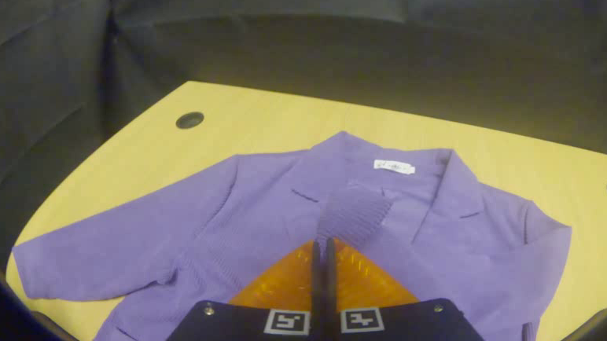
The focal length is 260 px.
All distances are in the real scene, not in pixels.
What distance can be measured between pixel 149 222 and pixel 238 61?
0.37 meters

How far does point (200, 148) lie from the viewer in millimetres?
365

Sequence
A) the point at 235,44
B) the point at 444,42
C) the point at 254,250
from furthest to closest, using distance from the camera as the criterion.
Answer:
the point at 235,44
the point at 444,42
the point at 254,250

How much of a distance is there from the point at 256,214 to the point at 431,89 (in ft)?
1.10

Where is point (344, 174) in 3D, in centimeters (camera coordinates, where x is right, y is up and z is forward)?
(5.0, -0.6, 30.5)

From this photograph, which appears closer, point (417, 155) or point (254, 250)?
point (254, 250)

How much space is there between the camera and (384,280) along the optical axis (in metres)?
0.10

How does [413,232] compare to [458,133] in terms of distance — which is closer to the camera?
[413,232]

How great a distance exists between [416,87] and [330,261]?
1.165 feet

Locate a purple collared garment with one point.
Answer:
(257, 221)

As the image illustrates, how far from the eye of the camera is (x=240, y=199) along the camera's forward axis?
0.29m

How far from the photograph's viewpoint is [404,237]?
0.794 feet

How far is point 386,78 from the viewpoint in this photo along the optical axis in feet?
1.20

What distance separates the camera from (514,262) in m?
0.18

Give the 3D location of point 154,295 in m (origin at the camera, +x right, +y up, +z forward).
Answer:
(-0.149, -0.149, 0.192)

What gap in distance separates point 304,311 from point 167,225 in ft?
0.80

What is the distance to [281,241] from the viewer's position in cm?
24.6

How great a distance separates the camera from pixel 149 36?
476 mm

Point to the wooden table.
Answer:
(509, 166)
